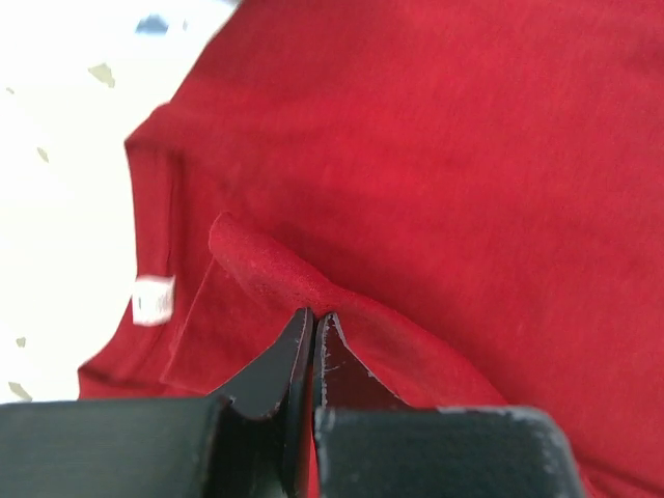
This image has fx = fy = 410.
The white label @ (153, 296) is roughly 2.2 centimetres across.
The 3D distance between the red cloth @ (434, 171) and the white label @ (153, 296) comes to 16.7 centimetres.
